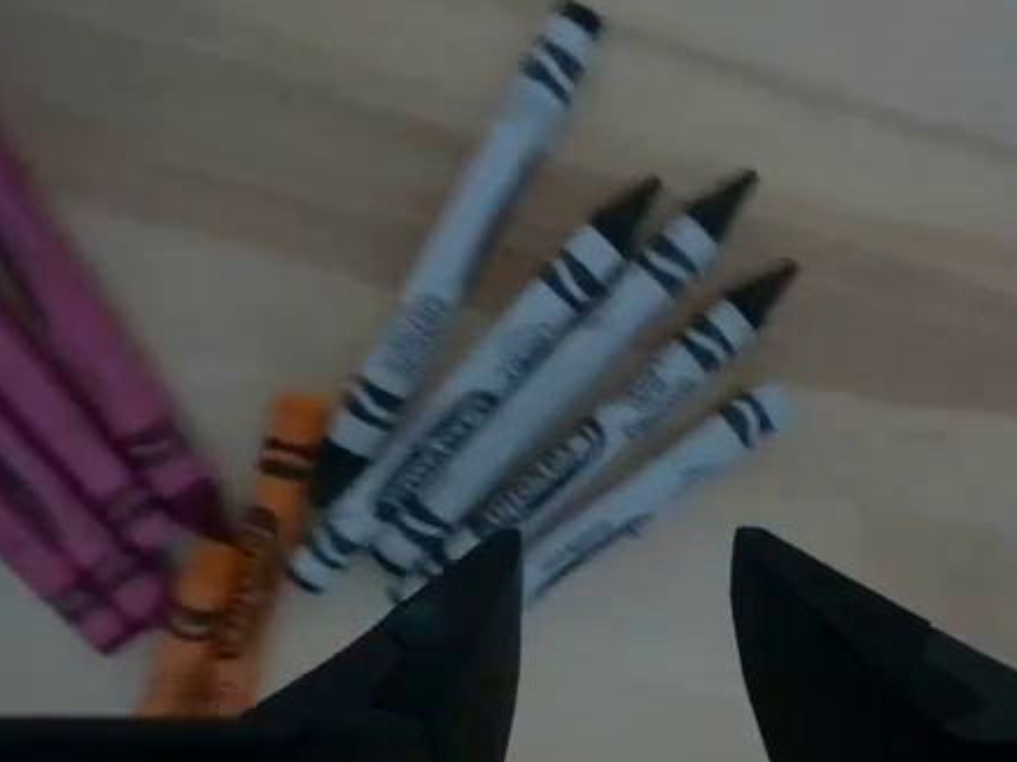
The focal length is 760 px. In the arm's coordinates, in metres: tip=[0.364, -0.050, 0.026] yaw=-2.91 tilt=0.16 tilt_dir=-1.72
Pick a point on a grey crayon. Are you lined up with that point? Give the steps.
Grey crayon: pixel (572, 280)
Spot straight below the gripper: (607, 491)
Gap right in the image: about -0.007 m
Gap up in the image: about 0.038 m
Image right, in the arm's axes = (cos(yaw), sin(yaw)) = (cos(-2.91), sin(-2.91)) = (-0.973, -0.230)
Image up, in the arm's axes = (-sin(yaw), cos(yaw)) = (0.230, -0.973)
Move = gap right * image right + gap up * image up = -0.007 * (-0.973, -0.230) + 0.038 * (0.230, -0.973) = (0.016, -0.035) m
Target = tip + move = (0.364, -0.050) + (0.016, -0.035) = (0.380, -0.085) m
Distance to move = sqrt(0.016^2 + (-0.035)^2) = 0.038 m
Lined up (within 0.02 m)? 0.038 >= 0.02, so no
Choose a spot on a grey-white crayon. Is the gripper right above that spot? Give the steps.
Grey-white crayon: pixel (537, 106)
Spot straight below the gripper: (607, 491)
Gap right in the image: about -0.013 m
Gap up in the image: about 0.065 m
Image right, in the arm's axes = (cos(yaw), sin(yaw)) = (cos(-2.91), sin(-2.91)) = (-0.973, -0.230)
Image up, in the arm's axes = (-sin(yaw), cos(yaw)) = (0.230, -0.973)
Move = gap right * image right + gap up * image up = -0.013 * (-0.973, -0.230) + 0.065 * (0.230, -0.973) = (0.028, -0.060) m
Target = tip + move = (0.364, -0.050) + (0.028, -0.060) = (0.392, -0.110) m
Distance to move = sqrt(0.028^2 + (-0.060)^2) = 0.066 m
Lined up (within 0.02 m)? 0.066 >= 0.02, so no
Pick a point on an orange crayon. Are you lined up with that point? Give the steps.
Orange crayon: pixel (267, 537)
Spot straight below the gripper: (607, 491)
Gap right in the image: about -0.059 m
Gap up in the image: about -0.006 m
Image right, in the arm's axes = (cos(yaw), sin(yaw)) = (cos(-2.91), sin(-2.91)) = (-0.973, -0.230)
Image up, in the arm's axes = (-sin(yaw), cos(yaw)) = (0.230, -0.973)
Move = gap right * image right + gap up * image up = -0.059 * (-0.973, -0.230) + (-0.006) * (0.230, -0.973) = (0.056, 0.019) m
Target = tip + move = (0.364, -0.050) + (0.056, 0.019) = (0.420, -0.031) m
Distance to move = sqrt(0.056^2 + 0.019^2) = 0.059 m
Lined up (within 0.02 m)? 0.059 >= 0.02, so no
